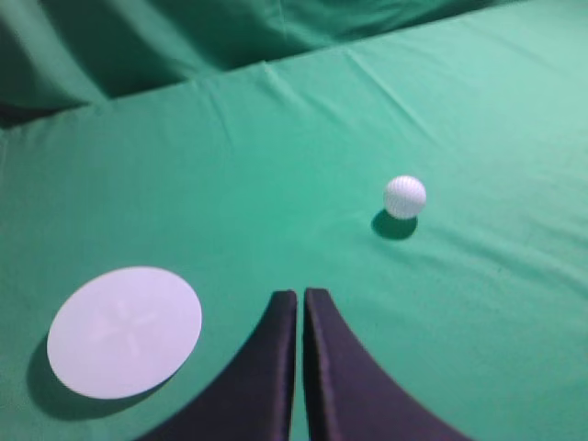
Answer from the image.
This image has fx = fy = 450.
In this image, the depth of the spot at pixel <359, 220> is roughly 44.4 centimeters.
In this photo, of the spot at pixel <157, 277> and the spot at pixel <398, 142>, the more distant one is the spot at pixel <398, 142>.
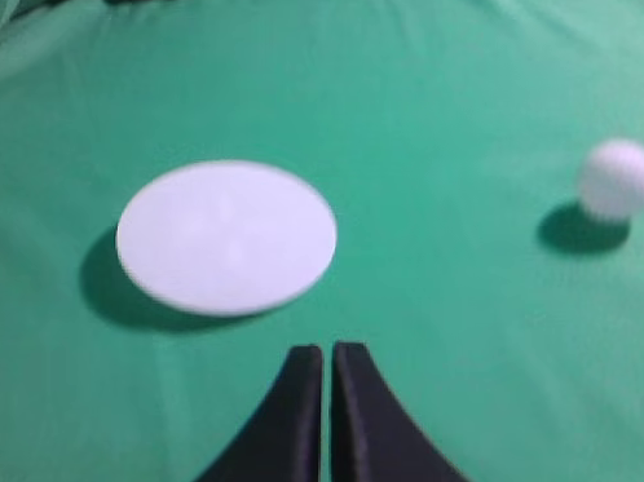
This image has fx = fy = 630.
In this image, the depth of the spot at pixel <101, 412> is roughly 27.1 centimeters.
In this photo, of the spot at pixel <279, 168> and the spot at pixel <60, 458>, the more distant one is the spot at pixel <279, 168>.
